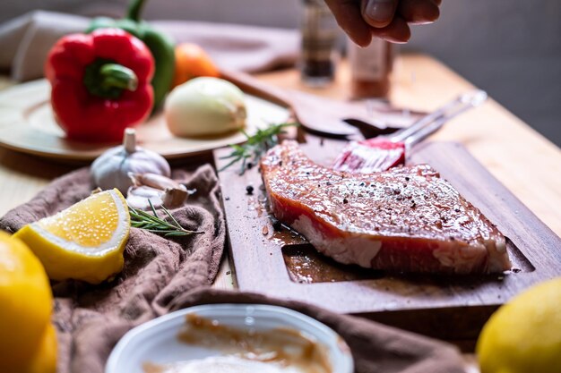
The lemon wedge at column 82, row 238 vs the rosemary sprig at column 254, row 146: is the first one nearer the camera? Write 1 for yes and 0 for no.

1

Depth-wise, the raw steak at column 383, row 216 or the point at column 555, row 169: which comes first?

the raw steak at column 383, row 216

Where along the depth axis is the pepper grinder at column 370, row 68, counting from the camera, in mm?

1076 mm

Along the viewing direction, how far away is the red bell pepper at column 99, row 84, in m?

0.930 m

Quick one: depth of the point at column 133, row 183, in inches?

31.8 in

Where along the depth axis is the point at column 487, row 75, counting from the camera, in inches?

53.4 in

